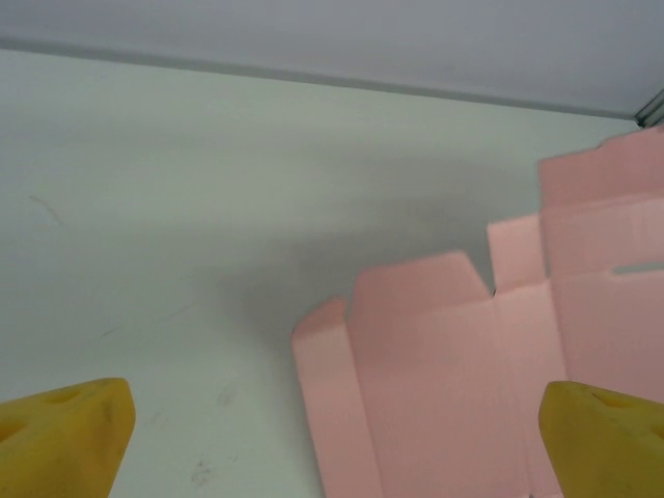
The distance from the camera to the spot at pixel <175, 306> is 33.1 centimetres.
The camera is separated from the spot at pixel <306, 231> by 40.4 centimetres.
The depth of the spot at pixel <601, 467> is 7.6 centimetres.
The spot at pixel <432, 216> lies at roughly 46.1 centimetres from the camera.
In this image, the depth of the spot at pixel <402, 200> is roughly 46.1 centimetres.
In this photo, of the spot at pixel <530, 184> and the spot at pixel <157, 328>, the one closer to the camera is the spot at pixel <157, 328>.
